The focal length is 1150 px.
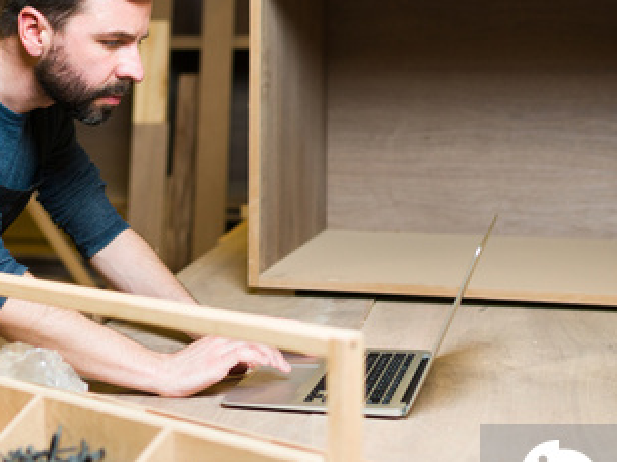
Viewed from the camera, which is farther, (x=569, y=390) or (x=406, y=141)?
(x=406, y=141)

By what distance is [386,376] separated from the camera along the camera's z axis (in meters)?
1.38

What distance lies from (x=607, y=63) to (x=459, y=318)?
69cm

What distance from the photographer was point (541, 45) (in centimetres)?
218

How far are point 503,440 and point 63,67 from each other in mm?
796

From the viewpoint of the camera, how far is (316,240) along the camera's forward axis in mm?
2187

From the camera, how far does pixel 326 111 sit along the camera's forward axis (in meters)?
2.27

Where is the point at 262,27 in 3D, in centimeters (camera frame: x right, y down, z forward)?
(-7, -31, 176)

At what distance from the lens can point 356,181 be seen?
7.53ft

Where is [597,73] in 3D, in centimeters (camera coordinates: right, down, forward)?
(52, -29, 217)

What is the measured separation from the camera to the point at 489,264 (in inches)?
77.6

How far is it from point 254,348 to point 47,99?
0.52 meters

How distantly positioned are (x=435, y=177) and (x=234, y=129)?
1857mm

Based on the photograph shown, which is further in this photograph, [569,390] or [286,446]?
[569,390]

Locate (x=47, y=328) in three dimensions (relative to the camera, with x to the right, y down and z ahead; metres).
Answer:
(-0.31, 0.12, 1.36)

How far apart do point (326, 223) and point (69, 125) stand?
0.67 metres

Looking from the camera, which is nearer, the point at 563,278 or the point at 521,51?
the point at 563,278

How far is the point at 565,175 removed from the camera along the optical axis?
2206 millimetres

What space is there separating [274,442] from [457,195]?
1.32m

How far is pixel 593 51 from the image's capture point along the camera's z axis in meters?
2.16

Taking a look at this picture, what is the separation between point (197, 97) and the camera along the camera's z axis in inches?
141

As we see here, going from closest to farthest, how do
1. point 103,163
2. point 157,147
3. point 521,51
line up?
point 521,51
point 157,147
point 103,163

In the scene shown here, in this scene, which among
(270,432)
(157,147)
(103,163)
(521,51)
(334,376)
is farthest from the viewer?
(103,163)
